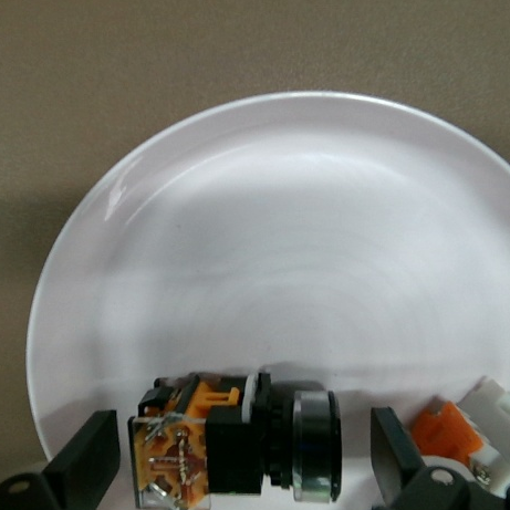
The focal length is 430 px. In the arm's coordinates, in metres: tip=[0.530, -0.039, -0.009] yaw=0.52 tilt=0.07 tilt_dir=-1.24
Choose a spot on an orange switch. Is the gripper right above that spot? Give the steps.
Orange switch: at (237, 440)
Spot straight below the gripper: (244, 416)
Offset right in the image: about 0.000 m
Offset up in the image: about 0.009 m (as if seen from straight overhead; perspective puts the point's pixel below the landing spot)
Image right, in the arm's axes = (cos(yaw), sin(yaw)) = (cos(0.52), sin(0.52)) = (0.868, 0.497)
Image up, in the arm's axes = (-sin(yaw), cos(yaw)) = (-0.497, 0.868)
Move = offset right * image right + offset up * image up = 0.000 * (0.868, 0.497) + 0.009 * (-0.497, 0.868) = (-0.004, 0.008) m
New position = tip + move = (0.530, -0.039) + (-0.004, 0.008) = (0.526, -0.031) m
Length of the move = sqrt((-0.004)^2 + 0.008^2) = 0.009 m
Lined up (within 0.02 m)? 0.009 < 0.02, so yes
